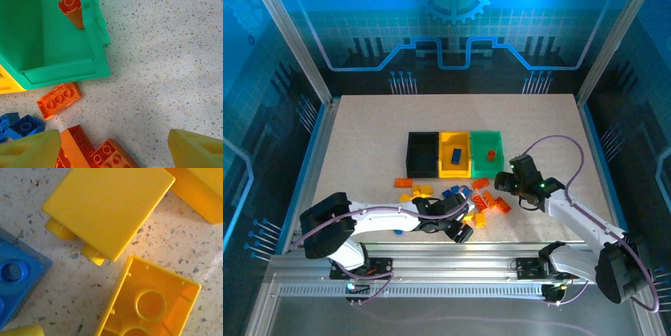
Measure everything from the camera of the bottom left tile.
Q: How long would a straight line from the spot at pixel [64, 204] to the spot at pixel [133, 333] be? Give it in millimetres. No need to be exact. Write numbers in words.
A: sixty millimetres
Q: distance camera the spot at pixel [27, 193]
Give it in millimetres. No need to be exact. Write numbers in words.
A: one hundred twenty millimetres
Q: Estimate depth: the spot at pixel [64, 204]. Give it in millimetres. No need to be exact. Write numbers in words.
A: eighty-nine millimetres
Q: What's the spatial distance between the spot at pixel [195, 187] and the spot at pixel [60, 277]? Give it in millimetres. No need to be exact. Write numbers in words.
A: seventy-three millimetres
